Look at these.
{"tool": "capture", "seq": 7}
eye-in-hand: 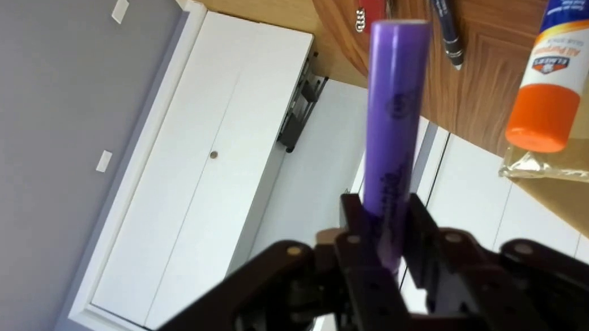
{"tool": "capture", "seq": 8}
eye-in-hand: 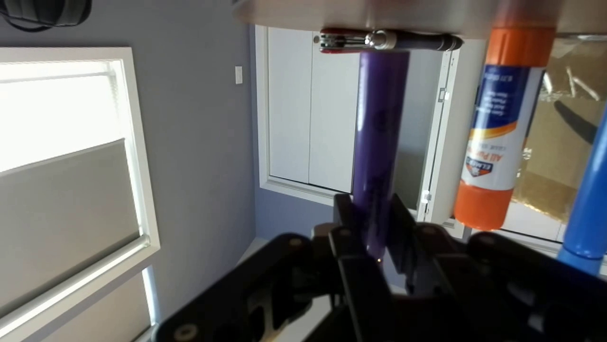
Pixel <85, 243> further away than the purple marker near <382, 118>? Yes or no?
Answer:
yes
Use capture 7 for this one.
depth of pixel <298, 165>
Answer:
The camera is separated from pixel <298, 165> by 2.79 m.
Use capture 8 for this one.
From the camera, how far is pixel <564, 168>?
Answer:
Judging by eye, pixel <564, 168> is 0.20 m from the camera.
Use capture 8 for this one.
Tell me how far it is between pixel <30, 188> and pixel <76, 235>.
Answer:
In the real scene, pixel <30, 188> and pixel <76, 235> are separated by 0.31 m, point to point.
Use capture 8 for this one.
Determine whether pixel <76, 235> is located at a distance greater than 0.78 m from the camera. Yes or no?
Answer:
yes
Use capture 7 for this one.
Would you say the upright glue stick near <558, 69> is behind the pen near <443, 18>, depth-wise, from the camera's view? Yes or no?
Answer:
no
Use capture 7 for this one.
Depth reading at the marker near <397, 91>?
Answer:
The estimated depth of the marker near <397, 91> from the camera is 0.12 m.
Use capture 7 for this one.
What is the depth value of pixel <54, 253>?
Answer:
In camera coordinates, pixel <54, 253> has a depth of 2.13 m.
